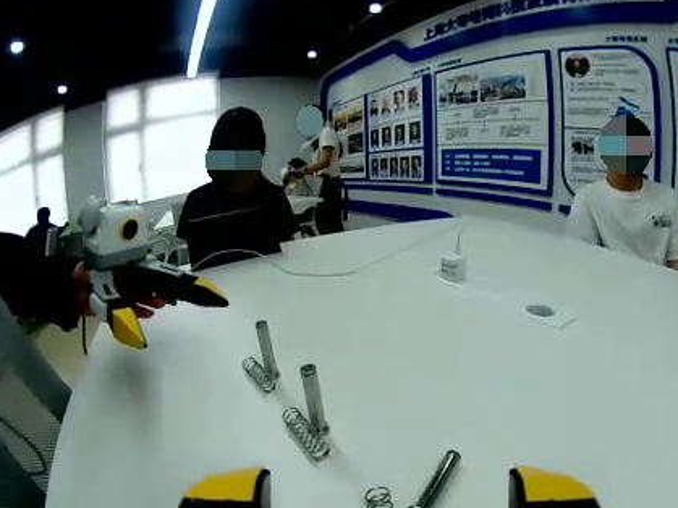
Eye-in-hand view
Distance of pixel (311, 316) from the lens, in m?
0.451 m from the camera.
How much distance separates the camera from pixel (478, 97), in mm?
The depth is 2344 mm.
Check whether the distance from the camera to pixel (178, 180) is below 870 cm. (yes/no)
yes
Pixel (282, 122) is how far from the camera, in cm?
About 472.3 cm.
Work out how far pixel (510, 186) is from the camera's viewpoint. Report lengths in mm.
I'd say 2256 mm.
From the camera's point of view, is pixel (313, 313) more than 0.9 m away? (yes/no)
no
